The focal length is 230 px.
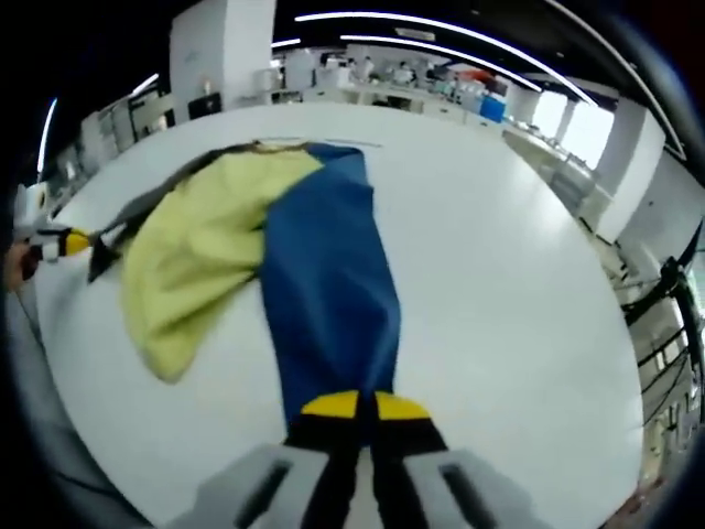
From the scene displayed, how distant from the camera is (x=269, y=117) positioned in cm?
54.8

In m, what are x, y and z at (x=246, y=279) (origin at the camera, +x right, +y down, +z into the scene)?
(-0.089, -0.003, 0.162)

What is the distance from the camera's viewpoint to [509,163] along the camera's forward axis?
477mm

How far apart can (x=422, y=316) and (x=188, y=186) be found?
1.127ft

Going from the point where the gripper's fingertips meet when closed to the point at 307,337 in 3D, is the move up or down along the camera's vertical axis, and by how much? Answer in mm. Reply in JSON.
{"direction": "up", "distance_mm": 24}

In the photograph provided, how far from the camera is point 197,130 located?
1.763 ft

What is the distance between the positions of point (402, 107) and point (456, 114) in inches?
103.39

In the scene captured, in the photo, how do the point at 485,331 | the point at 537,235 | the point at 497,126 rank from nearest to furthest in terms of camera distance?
the point at 485,331
the point at 537,235
the point at 497,126

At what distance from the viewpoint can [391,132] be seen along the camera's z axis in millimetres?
459

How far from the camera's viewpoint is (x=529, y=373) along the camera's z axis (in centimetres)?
12.5

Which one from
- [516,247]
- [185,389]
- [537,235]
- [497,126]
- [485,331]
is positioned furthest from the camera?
[497,126]

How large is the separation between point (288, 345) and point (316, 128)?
0.51 metres

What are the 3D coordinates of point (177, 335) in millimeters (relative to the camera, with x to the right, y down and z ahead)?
(-132, 37, 124)

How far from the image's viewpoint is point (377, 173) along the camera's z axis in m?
0.30

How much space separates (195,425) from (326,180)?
0.23 m

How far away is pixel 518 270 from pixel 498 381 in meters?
0.13

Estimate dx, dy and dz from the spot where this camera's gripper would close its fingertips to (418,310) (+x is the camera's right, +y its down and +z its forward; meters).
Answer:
(0.028, -0.037, 0.032)

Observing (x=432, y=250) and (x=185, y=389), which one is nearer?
(x=185, y=389)

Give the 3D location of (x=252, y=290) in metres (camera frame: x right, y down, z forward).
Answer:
(-0.081, 0.005, 0.157)

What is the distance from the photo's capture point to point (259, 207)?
0.623 ft

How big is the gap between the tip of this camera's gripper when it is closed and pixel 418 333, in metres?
0.04

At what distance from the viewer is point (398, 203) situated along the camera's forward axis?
0.825 feet

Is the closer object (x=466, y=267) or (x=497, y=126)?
(x=466, y=267)

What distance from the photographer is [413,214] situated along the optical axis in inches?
9.46

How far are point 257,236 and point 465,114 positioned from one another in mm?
2375

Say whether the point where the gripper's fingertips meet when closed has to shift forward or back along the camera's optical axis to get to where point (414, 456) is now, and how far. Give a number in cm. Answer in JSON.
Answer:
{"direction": "back", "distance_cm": 7.1}

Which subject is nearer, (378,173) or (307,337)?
(307,337)
